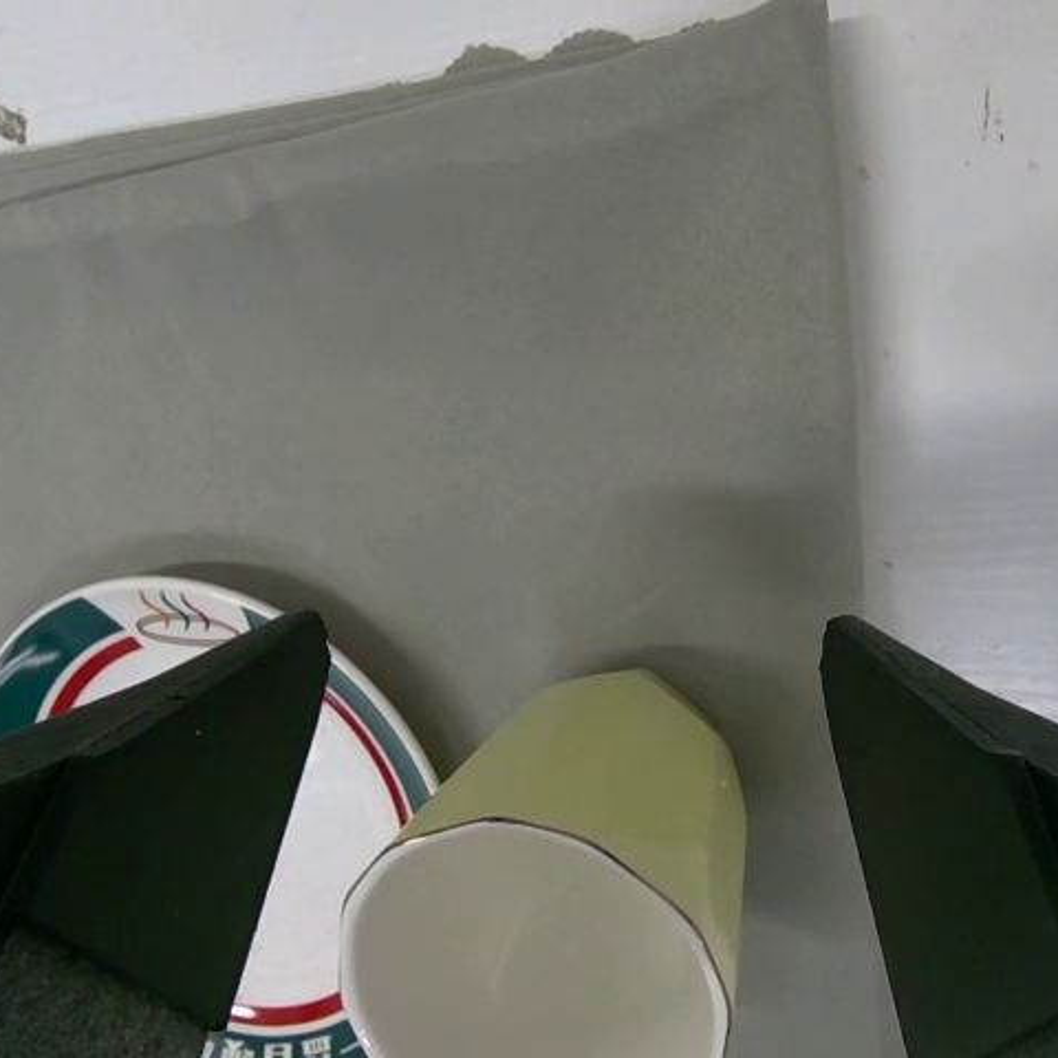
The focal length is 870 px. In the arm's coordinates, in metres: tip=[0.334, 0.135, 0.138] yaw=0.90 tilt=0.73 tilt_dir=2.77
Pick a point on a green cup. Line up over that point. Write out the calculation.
Green cup: at (552, 913)
Where the gripper would land: (684, 523)
Offset right in the picture ≈ -0.006 m
Offset up in the picture ≈ -0.061 m
Picture right, in the arm's axes = (cos(yaw), sin(yaw)) = (cos(0.90), sin(0.90)) = (0.622, 0.783)
Picture up, in the arm's axes = (-sin(yaw), cos(yaw)) = (-0.783, 0.622)
Move = offset right × picture right + offset up × picture up = -0.006 × (0.622, 0.783) + (-0.061) × (-0.783, 0.622) = (0.044, -0.043) m
Goal = tip + move = (0.334, 0.135) + (0.044, -0.043) = (0.378, 0.092) m
Distance to move = √(0.044² + (-0.043)²) = 0.062 m
Lined up before moving (within 0.02 m)? 0.062 ≥ 0.02, so no
